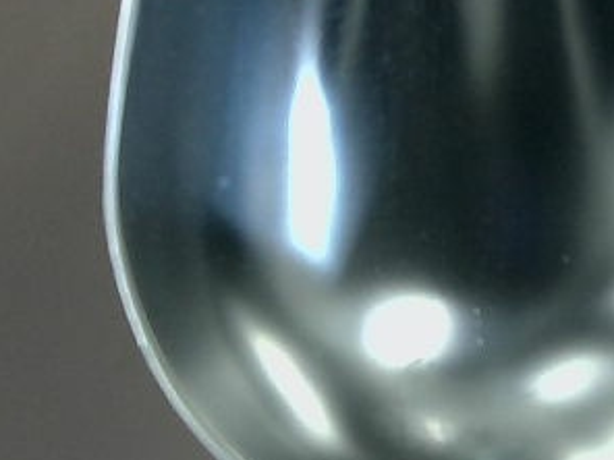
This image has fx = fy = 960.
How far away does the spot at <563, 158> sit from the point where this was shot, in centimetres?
Its depth is about 12.2 cm.

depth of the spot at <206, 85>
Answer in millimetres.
125 mm, roughly.

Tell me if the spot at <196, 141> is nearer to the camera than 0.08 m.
No.

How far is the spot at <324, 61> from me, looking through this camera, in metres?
0.128 m.

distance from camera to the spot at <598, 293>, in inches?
Close to 4.7 in.

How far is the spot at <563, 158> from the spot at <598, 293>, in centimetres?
About 1.8 cm.

